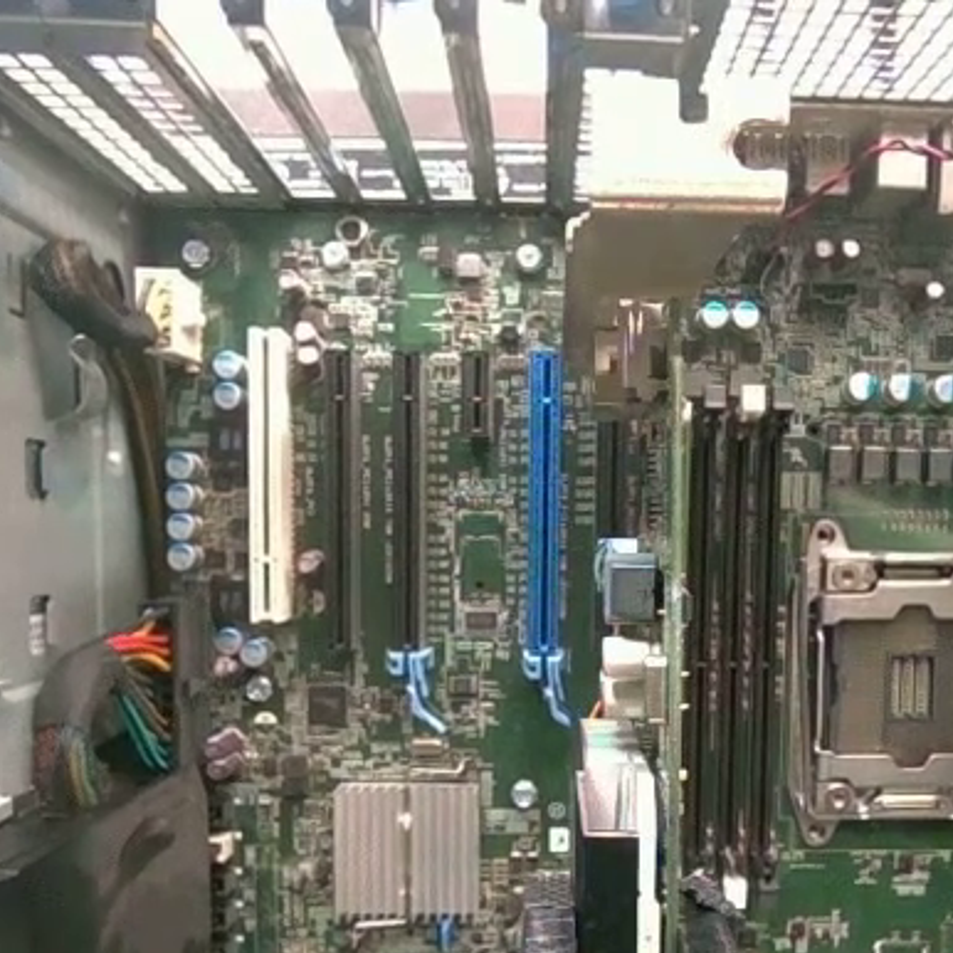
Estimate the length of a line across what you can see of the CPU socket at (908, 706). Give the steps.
Physical size ≈ 8.4 cm
Edge pixels: (908, 554), (908, 820)
Apparent size = 820 - 554 = 266 px
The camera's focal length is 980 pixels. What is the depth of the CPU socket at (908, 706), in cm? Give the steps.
Depth = focal length × physical size / apparent size = 980 × 8.4 / 266 = 30.9 cm
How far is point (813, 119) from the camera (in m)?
0.268
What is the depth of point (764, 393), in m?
0.280
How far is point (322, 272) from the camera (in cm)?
29.2
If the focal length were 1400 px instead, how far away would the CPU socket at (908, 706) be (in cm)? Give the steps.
Depth = focal length × physical size / apparent size = 1400 × 8.4 / 266 = 44.2 cm
